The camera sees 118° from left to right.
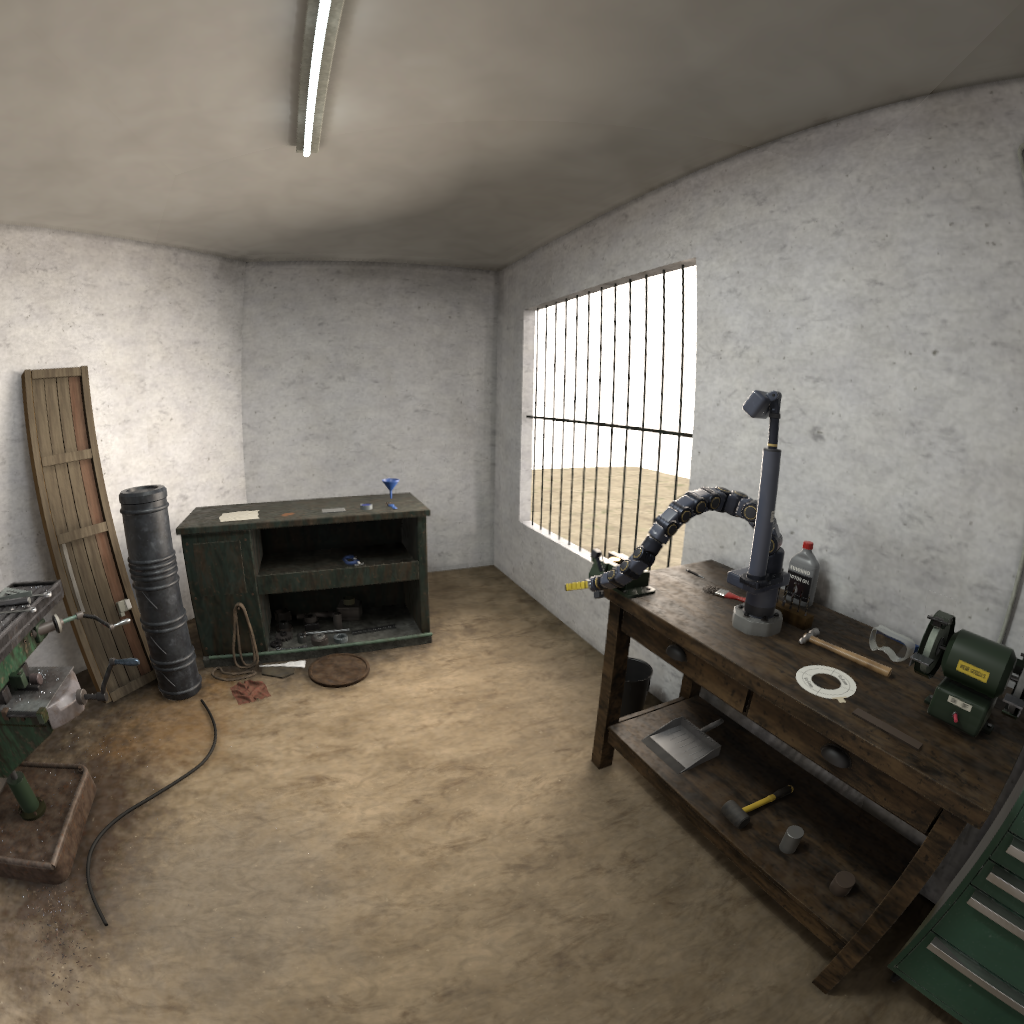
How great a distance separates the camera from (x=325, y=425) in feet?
12.449

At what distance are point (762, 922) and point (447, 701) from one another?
1.841 meters

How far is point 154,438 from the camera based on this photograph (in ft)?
8.977

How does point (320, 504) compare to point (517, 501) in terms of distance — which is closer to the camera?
point (320, 504)

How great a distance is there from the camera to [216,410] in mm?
3241

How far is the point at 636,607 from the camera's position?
161.4 cm

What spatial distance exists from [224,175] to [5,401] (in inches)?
67.18

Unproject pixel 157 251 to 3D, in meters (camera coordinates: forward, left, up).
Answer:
(2.436, 2.387, 1.754)

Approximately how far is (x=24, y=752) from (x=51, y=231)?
2.720 metres

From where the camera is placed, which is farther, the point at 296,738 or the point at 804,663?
the point at 296,738

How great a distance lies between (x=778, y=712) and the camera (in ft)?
3.666

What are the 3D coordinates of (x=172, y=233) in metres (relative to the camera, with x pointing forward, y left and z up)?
(2.307, 2.161, 1.773)

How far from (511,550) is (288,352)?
97.74 inches

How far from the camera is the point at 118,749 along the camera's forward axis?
5.517ft

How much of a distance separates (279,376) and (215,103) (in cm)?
256.2

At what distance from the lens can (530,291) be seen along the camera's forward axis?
3549 mm

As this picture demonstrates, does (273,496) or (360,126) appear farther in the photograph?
(273,496)

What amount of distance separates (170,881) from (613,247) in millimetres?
3622

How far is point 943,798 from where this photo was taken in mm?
610

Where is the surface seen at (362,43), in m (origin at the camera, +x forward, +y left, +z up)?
(0.998, 0.459, 1.438)

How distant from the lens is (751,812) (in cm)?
135.1

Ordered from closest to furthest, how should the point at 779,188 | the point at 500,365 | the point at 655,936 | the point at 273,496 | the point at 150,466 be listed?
the point at 655,936
the point at 779,188
the point at 150,466
the point at 273,496
the point at 500,365

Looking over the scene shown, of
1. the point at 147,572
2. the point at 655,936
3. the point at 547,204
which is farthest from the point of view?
the point at 547,204
